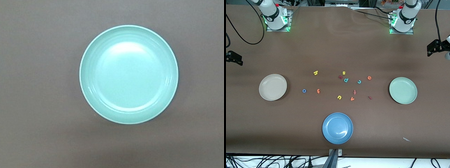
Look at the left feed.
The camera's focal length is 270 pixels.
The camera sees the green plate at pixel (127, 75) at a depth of 55.8 centimeters.
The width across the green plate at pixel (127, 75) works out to 19.7 centimeters.
